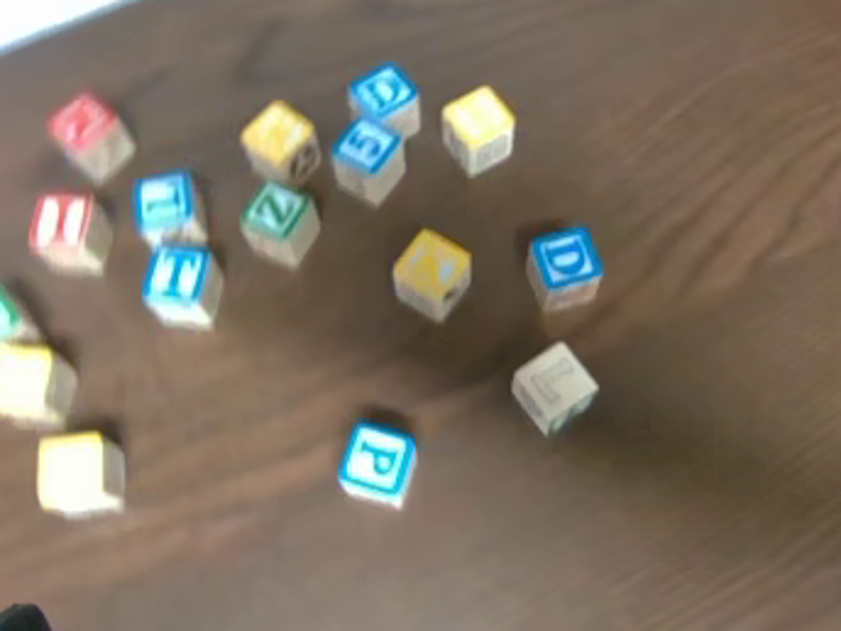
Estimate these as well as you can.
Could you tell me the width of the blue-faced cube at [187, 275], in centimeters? 3.9 cm
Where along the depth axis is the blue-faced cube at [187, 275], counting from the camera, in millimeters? 407 mm
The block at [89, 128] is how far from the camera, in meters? 0.440 m
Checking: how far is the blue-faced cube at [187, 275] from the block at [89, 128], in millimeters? 114 mm
